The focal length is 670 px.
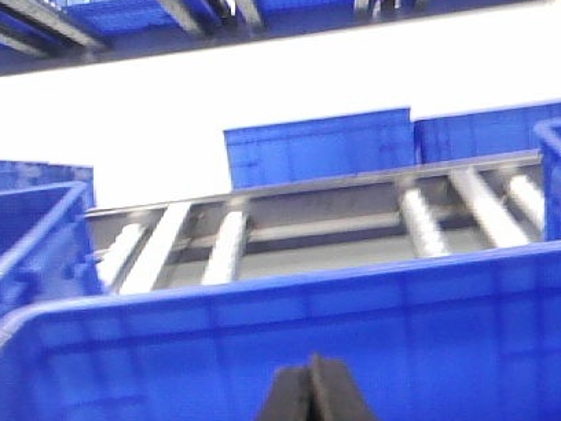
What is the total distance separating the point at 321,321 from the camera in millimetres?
470

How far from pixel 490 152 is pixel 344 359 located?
4.053 ft

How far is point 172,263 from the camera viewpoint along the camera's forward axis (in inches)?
36.96

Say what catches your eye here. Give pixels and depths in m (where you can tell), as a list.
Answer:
- open blue box (344, 329): 0.471 m
- roller conveyor (440, 219)

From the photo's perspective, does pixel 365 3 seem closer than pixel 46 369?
No

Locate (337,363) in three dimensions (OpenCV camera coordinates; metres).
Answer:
(0.009, 0.025, 0.110)

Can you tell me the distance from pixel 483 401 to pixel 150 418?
24.6cm

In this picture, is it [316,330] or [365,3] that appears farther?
[365,3]

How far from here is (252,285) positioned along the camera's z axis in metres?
0.470

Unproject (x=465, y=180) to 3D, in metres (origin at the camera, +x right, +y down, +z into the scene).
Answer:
(0.276, -0.044, 0.997)

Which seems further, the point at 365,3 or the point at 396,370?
the point at 365,3

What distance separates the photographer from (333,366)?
109 millimetres

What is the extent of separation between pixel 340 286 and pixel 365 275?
19 millimetres

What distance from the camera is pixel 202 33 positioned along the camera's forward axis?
1793mm

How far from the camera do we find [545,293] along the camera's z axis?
0.453m

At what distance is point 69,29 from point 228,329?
1378 mm

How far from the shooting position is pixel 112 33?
1.810 metres

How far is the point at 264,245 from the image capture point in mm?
1077
